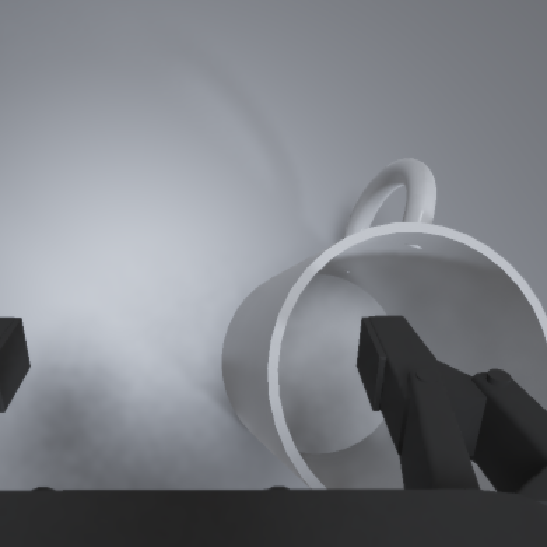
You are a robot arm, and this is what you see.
- the point at (204, 70) camera range: 27.9 centimetres
- the mug at (325, 323) to the point at (336, 175) dist: 7.7 centimetres
- measured depth of the mug at (325, 323): 27.2 centimetres
